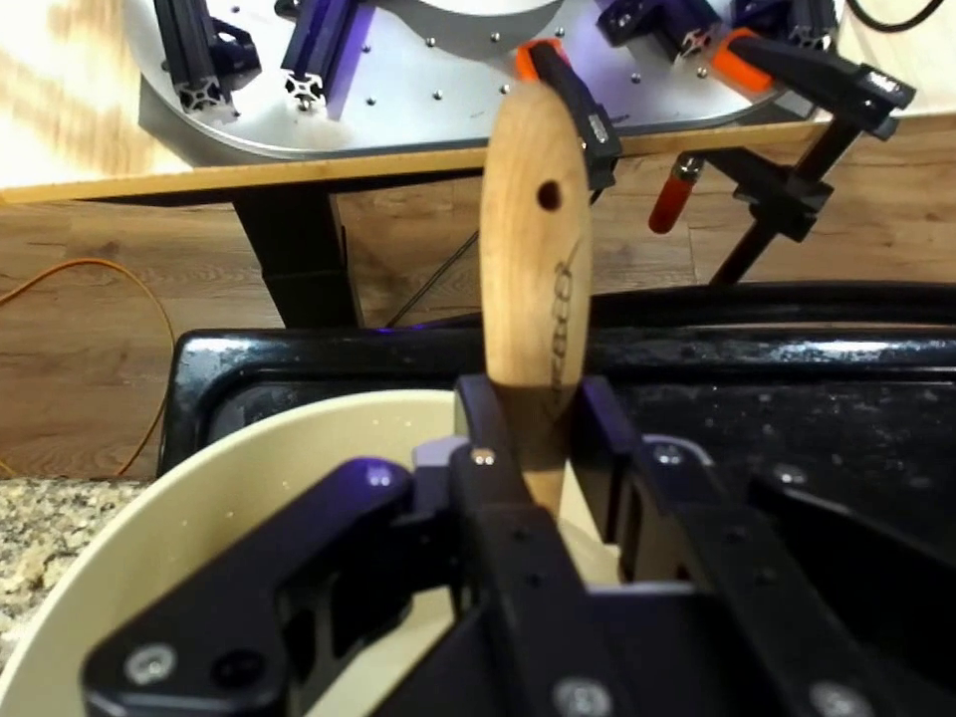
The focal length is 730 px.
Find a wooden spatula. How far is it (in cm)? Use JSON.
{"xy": [537, 225], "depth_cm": 15.1}
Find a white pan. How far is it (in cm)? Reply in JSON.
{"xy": [223, 491], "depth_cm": 24.0}
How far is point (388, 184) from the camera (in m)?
0.494
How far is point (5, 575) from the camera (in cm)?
38.2
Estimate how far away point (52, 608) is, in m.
0.205
